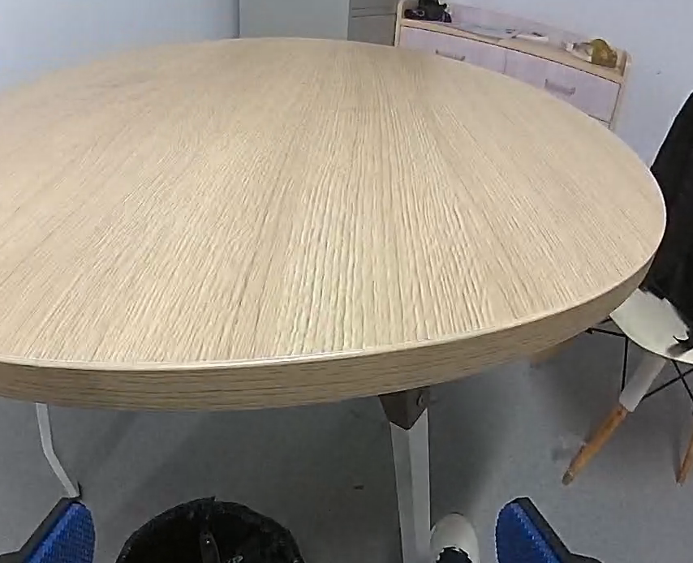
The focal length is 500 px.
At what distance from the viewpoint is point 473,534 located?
32.81 inches

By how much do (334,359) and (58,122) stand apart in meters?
0.405

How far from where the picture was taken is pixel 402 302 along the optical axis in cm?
20.2

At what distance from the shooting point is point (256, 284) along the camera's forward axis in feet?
0.674

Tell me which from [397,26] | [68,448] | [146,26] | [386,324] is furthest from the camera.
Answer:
[397,26]

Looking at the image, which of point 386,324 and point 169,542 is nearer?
point 386,324

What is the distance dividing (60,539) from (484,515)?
0.976 meters

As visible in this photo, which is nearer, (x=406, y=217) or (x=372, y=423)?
(x=406, y=217)

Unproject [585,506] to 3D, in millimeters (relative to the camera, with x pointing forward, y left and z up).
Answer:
(926, -538, -464)

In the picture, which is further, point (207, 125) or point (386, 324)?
point (207, 125)

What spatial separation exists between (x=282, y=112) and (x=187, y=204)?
0.187 m

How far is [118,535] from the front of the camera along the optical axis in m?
0.785

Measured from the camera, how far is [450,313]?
7.87 inches

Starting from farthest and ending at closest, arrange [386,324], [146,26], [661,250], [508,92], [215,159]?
[146,26]
[661,250]
[508,92]
[215,159]
[386,324]

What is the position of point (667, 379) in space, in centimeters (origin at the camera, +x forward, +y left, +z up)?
(126.5, -97.5, -24.5)

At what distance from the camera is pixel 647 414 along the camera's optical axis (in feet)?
3.831

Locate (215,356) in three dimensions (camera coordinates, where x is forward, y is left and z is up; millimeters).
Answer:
(168, 45, -26)

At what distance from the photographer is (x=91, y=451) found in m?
0.934

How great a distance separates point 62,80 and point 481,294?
661mm

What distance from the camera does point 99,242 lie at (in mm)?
228

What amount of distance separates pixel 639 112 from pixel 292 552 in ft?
6.662

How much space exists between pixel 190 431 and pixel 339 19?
1176 mm

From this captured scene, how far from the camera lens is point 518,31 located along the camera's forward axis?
168.0 cm
